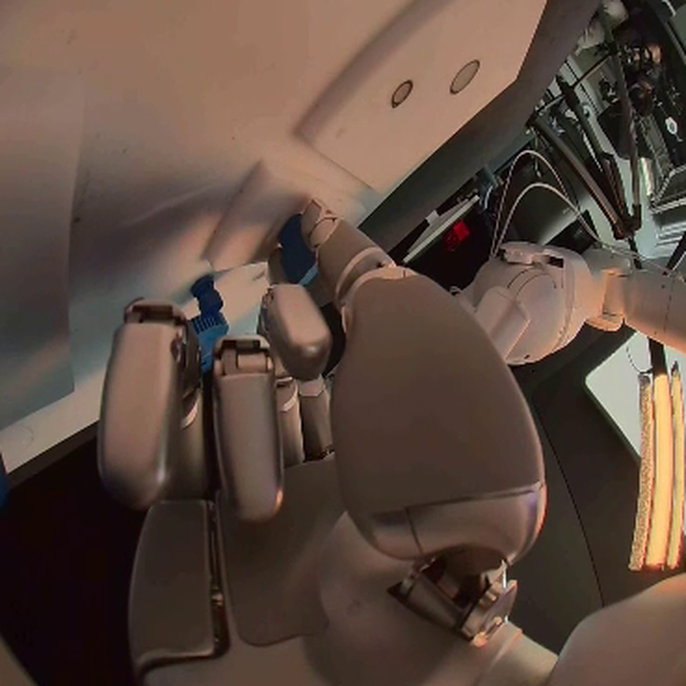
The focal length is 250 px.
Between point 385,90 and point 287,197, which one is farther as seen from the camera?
point 287,197

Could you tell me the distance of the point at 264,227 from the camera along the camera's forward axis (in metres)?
0.11

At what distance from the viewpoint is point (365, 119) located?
89mm

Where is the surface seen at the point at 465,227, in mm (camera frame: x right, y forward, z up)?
(951, 1710, 695)

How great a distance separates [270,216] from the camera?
109 millimetres

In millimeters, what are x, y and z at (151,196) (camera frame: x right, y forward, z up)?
(-60, 58, 35)

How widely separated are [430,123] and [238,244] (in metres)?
0.13

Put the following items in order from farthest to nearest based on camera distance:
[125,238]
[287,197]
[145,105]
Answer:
1. [287,197]
2. [125,238]
3. [145,105]

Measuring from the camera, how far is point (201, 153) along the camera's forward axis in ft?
0.20

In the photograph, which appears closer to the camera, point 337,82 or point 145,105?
point 145,105

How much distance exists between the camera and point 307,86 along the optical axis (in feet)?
0.22

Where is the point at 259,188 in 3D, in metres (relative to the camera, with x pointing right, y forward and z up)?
(-0.034, 0.089, 0.049)

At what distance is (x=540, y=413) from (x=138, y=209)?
8.722ft

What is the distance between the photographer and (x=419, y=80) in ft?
0.27

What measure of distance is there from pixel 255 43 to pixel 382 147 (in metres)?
0.09

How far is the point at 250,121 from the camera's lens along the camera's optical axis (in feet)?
0.21

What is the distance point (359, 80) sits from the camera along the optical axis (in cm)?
6.9

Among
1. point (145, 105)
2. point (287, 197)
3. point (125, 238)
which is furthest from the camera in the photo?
point (287, 197)

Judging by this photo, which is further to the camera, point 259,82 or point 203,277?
point 203,277

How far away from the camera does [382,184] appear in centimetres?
16.4

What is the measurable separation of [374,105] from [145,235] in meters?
0.10

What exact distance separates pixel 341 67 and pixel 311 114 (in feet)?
0.06

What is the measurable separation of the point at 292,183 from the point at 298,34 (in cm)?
5.6
